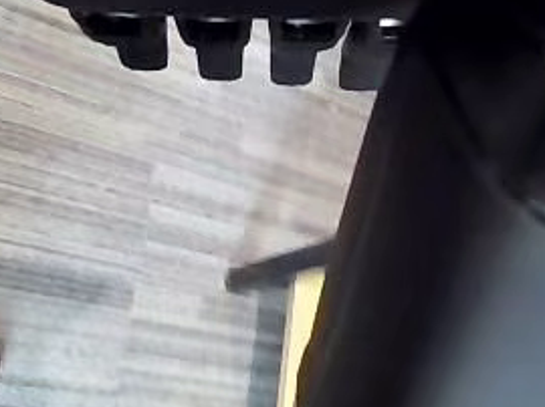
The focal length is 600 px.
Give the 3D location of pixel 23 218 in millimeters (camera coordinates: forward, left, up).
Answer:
(537, 225, -12)

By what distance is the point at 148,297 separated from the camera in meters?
0.583

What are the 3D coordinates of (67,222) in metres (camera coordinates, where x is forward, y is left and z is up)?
(0.556, 0.191, -0.016)

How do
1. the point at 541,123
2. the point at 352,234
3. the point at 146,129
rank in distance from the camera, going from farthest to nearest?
the point at 146,129 > the point at 352,234 > the point at 541,123

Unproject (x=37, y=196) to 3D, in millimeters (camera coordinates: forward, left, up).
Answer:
(545, 216, 8)

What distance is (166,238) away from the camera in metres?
0.599

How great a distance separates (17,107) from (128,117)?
0.104 metres

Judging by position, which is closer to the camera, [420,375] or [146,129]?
[420,375]

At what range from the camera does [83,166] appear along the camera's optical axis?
56.9 cm

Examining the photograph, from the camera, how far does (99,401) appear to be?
55.0 cm

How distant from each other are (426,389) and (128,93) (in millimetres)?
587

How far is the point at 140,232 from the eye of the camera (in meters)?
0.586

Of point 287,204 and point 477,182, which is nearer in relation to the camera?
point 477,182

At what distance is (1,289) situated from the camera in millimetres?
522

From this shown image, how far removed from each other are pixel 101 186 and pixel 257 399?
26.7cm

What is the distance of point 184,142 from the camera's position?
624 mm

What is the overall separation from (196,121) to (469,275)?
1.980 feet

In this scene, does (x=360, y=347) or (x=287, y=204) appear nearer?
(x=360, y=347)

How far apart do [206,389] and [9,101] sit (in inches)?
13.11

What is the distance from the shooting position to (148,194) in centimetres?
59.6

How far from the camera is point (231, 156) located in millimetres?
648

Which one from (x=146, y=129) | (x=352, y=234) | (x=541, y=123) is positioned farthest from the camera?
(x=146, y=129)

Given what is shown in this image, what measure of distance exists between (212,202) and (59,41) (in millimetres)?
221
